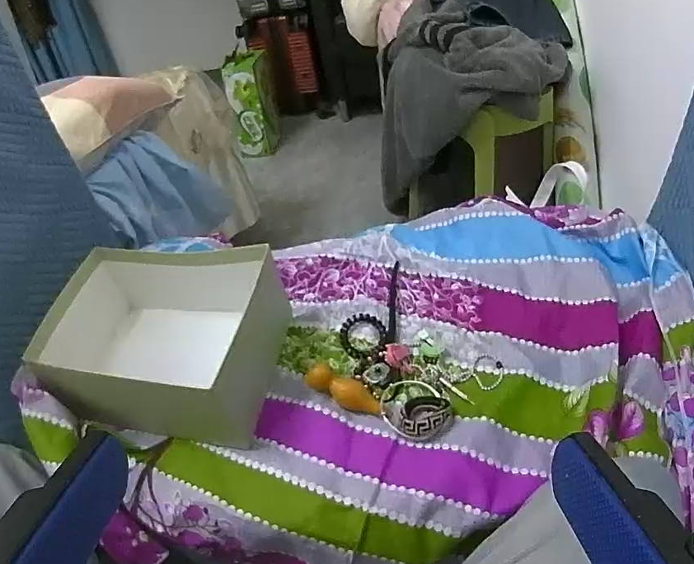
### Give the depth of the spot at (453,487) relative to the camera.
approximately 0.405 m

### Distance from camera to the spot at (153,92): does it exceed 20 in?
yes

